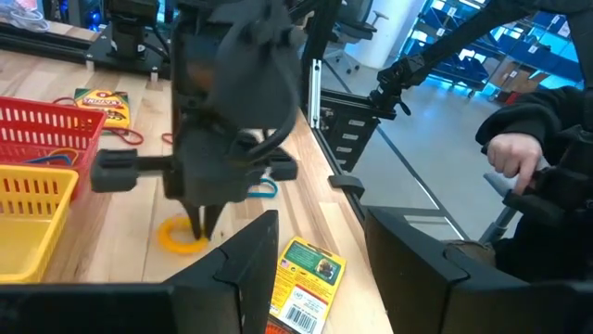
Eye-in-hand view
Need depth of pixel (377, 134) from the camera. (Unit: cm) 281.4cm
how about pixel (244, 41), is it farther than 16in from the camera no
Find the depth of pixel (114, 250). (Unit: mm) 290mm
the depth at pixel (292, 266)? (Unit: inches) 12.9in
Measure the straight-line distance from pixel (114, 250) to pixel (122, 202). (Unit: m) 0.066m
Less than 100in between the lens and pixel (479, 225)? yes
